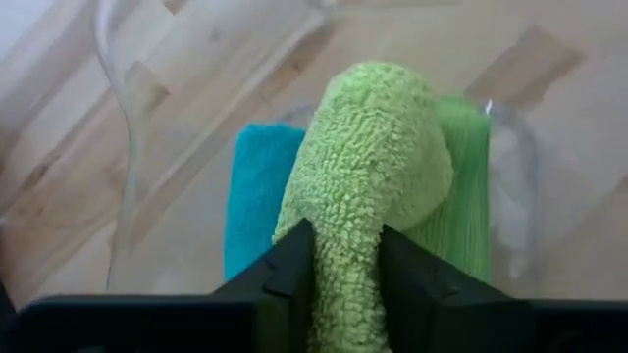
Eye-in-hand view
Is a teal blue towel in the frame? yes
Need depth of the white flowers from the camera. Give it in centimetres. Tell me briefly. No white flowers in view, so I can't say.
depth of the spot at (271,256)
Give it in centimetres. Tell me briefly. I'd say 8 cm.
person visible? no
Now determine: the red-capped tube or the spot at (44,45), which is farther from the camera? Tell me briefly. The camera can't see the red-capped tube from here.
